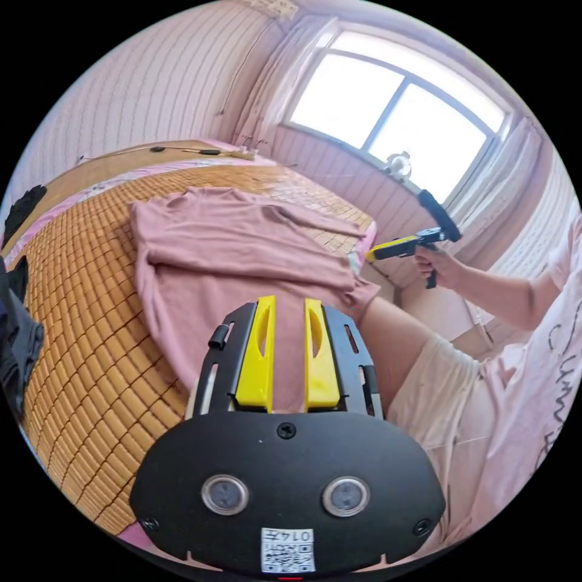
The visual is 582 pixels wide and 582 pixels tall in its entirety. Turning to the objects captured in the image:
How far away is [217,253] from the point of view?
33.5 cm

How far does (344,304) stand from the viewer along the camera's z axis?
1.328 ft

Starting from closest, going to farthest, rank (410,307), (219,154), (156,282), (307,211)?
1. (156,282)
2. (307,211)
3. (219,154)
4. (410,307)

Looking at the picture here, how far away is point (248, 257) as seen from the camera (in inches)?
14.28

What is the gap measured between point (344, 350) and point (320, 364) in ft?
0.052

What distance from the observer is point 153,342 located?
0.642 feet

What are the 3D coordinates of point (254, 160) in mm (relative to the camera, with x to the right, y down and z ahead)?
(-321, -1060, 1075)

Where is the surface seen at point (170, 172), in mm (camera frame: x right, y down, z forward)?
(-584, -576, 540)

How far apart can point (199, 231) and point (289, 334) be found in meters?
0.322

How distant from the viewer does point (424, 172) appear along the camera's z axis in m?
1.162

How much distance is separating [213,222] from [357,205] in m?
1.703

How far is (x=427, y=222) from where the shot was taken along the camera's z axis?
1.332 metres

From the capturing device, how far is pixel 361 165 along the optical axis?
1.365 m

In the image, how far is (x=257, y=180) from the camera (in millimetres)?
769

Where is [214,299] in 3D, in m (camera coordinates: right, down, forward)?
(-0.136, 0.006, 0.270)

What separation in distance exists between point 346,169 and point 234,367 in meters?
2.017

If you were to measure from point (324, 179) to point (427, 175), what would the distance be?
112.8cm

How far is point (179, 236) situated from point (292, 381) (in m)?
0.382

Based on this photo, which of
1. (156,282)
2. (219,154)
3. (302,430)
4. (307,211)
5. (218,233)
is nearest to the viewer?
(302,430)

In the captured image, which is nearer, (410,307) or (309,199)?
(309,199)

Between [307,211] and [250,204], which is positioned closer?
[250,204]

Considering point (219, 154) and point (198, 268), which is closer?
point (198, 268)

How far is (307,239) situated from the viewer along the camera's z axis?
50.8 centimetres
